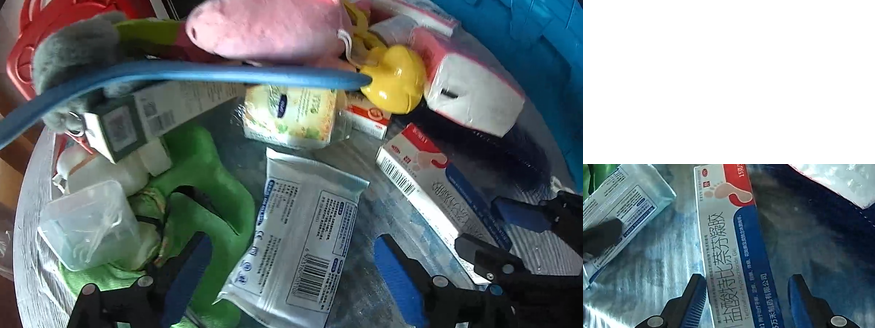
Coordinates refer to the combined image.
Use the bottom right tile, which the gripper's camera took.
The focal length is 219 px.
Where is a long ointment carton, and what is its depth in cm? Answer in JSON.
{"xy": [734, 257], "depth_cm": 11.5}
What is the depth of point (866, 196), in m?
0.110
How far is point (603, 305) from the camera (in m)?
0.140
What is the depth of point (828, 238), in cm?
14.7
